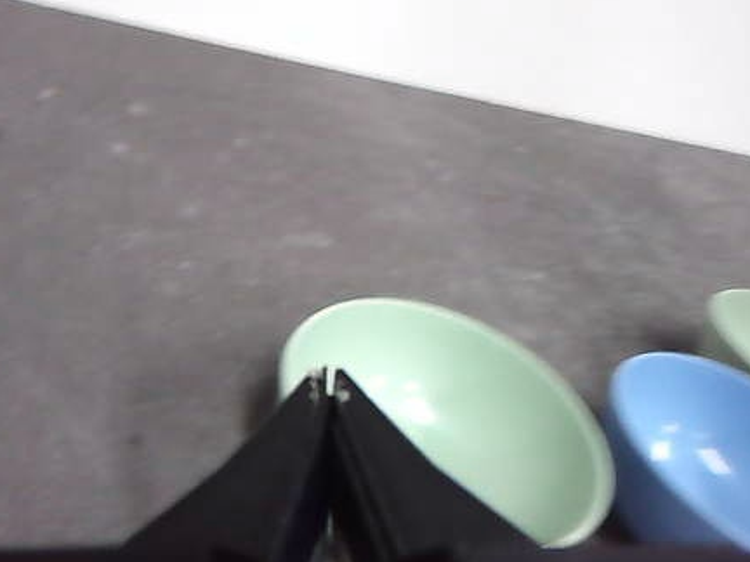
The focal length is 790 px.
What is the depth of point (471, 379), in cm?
37.7
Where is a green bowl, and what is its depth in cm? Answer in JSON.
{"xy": [493, 417], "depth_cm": 36.9}
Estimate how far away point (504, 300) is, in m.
0.527
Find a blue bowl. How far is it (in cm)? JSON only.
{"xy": [721, 460], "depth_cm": 41.9}
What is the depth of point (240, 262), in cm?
46.3
